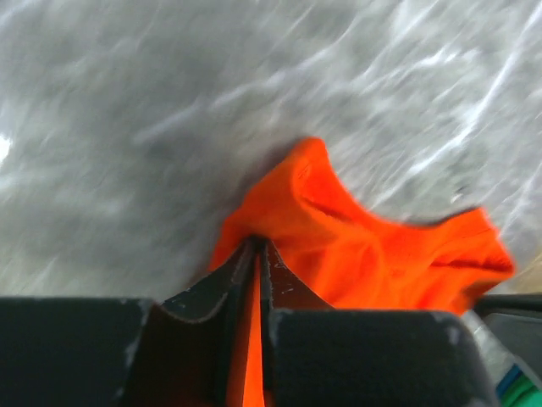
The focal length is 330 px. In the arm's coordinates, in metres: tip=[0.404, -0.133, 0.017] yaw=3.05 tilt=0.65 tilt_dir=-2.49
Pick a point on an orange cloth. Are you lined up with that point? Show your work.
Orange cloth: pixel (362, 260)
Spot straight below the gripper: (251, 239)
Error right in the picture ~ 0.059 m
Error up in the picture ~ -0.024 m
Picture right, in the arm's axes = (cos(yaw), sin(yaw)) = (cos(3.05), sin(3.05)) = (-0.996, 0.091)
Picture up, in the arm's axes = (-sin(yaw), cos(yaw)) = (-0.091, -0.996)
Move = error right * picture right + error up * picture up = 0.059 * (-0.996, 0.091) + (-0.024) * (-0.091, -0.996) = (-0.057, 0.029) m
New position = tip + move = (0.404, -0.133) + (-0.057, 0.029) = (0.347, -0.104) m
Length of the move = sqrt((-0.057)**2 + 0.029**2) = 0.064 m
Lined up (within 0.02 m)? 0.064 >= 0.02, so no
